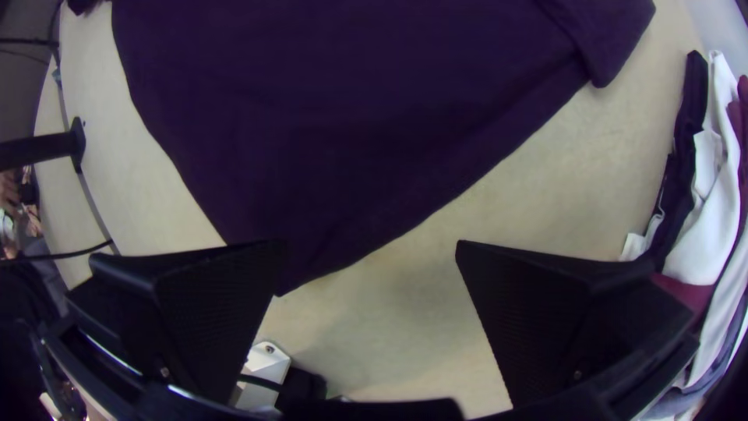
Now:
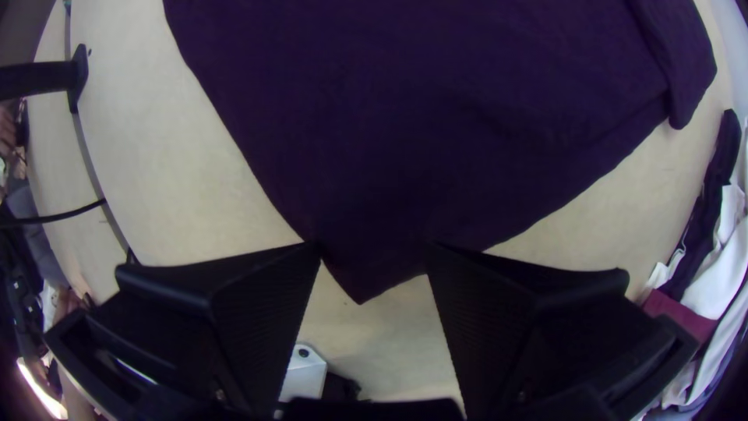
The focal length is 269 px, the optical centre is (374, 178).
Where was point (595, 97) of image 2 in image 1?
[474, 82]
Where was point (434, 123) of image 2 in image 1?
[314, 146]
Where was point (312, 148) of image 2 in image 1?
[236, 180]
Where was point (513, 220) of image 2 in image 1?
[403, 214]
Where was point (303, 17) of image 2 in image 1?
[216, 85]
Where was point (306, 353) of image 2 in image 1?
[271, 350]
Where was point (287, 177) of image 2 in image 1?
[224, 203]
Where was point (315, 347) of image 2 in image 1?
[278, 343]
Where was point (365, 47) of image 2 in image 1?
[257, 99]
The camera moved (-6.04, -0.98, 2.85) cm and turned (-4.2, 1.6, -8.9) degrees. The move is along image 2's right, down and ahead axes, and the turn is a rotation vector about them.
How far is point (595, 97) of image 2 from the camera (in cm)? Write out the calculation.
Match in image 1: (474, 82)
Lens distortion: too large to triangulate
Estimated depth: about 10.4 cm
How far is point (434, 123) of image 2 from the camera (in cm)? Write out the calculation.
Match in image 1: (314, 146)
Lens distortion: small
Corrected for the turn = (314, 146) rotated by (4.2, -1.6, 8.9) degrees = (313, 116)
Parallax in x = 313 - 434 = -121 px
Pixels from centre = 313 - 374 = -61 px
Depth = (focal length * move right - pixels from centre * move ahead) / parallax = (269 * (-6.04) - (-61) * 2.85) / (-121) = (-1624.76 - (-173.85)) / (-121) = -1450.91 / (-121) = 12.0 cm
